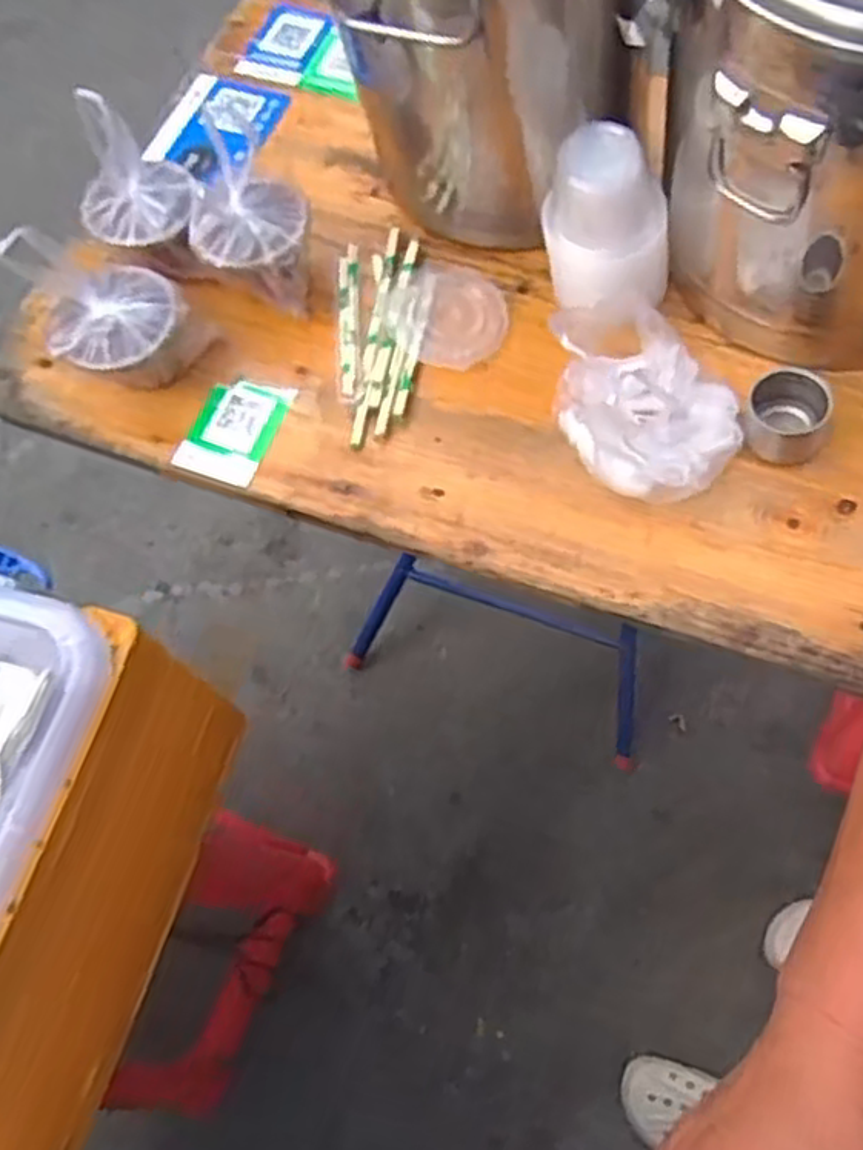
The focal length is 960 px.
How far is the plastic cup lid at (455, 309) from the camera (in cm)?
94.8
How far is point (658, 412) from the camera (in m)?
0.80
